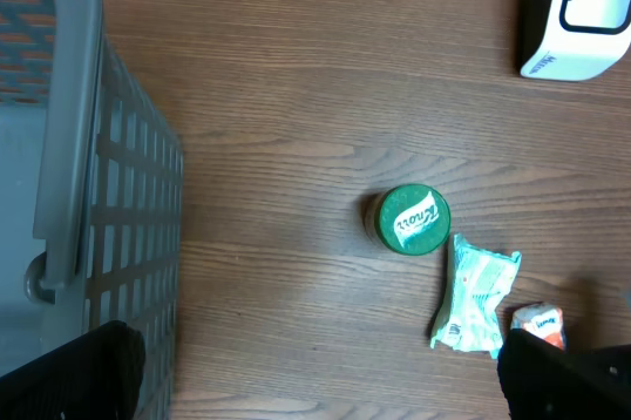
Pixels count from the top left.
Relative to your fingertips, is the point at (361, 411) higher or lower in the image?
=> lower
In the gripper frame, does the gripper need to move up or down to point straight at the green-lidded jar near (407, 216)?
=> down
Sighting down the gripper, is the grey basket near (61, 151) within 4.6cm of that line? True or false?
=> false
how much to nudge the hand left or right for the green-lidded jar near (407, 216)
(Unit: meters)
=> right by 0.080m
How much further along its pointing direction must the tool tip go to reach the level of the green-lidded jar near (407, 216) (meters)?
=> 0.228m
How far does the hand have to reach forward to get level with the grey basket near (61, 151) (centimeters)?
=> 7.2cm
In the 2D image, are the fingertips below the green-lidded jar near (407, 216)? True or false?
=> true
